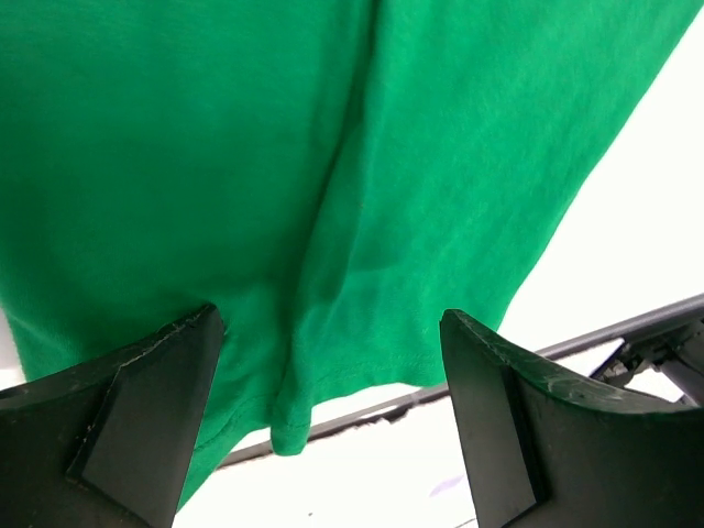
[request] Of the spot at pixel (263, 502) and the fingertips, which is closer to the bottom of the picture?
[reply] the spot at pixel (263, 502)
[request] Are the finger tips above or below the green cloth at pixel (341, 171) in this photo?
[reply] below
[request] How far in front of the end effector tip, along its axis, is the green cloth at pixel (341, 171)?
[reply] 2.3cm
